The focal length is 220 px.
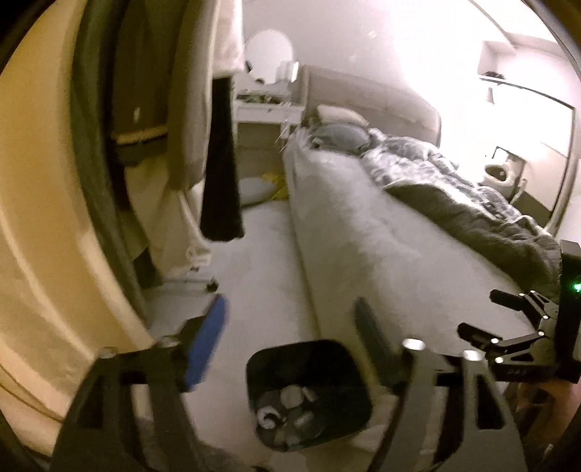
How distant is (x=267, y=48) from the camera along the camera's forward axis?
1.36 metres

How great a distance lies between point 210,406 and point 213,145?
724 mm

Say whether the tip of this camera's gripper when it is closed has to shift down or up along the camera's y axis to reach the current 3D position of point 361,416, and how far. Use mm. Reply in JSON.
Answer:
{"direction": "down", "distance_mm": 318}

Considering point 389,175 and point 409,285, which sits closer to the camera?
point 409,285

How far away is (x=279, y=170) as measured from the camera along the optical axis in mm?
1813

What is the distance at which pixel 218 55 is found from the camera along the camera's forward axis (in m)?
0.35

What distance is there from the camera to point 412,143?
1390 millimetres

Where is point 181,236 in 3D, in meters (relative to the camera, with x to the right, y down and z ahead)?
(-0.260, -0.009, 0.501)

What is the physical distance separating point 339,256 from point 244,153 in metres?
1.46

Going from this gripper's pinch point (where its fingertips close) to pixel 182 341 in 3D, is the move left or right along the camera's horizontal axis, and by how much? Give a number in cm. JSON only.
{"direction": "left", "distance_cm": 4.3}

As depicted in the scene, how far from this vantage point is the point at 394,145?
1435 mm

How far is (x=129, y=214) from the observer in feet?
1.57

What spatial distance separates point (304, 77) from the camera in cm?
144.3

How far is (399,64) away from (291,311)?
2.35 m

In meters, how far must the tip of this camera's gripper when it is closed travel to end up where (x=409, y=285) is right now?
0.34

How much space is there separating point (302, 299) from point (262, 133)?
134.8 centimetres

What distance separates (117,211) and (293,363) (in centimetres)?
57.0

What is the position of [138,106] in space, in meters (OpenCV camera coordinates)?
(-0.263, -0.234, 0.274)

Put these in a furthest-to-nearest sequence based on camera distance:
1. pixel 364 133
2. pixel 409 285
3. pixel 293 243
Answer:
pixel 364 133 → pixel 293 243 → pixel 409 285

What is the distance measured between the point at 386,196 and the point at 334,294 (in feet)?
1.31

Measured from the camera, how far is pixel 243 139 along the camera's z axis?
5.364 feet

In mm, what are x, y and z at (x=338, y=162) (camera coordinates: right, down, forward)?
(244, -376, 1024)

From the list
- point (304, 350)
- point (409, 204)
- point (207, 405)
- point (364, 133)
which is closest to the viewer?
point (304, 350)

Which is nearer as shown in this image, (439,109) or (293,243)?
(293,243)

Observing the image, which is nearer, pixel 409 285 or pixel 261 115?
pixel 409 285

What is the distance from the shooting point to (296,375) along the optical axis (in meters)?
0.52

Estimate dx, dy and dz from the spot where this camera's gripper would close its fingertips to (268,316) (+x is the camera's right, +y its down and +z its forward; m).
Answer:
(-0.073, 0.246, 0.657)
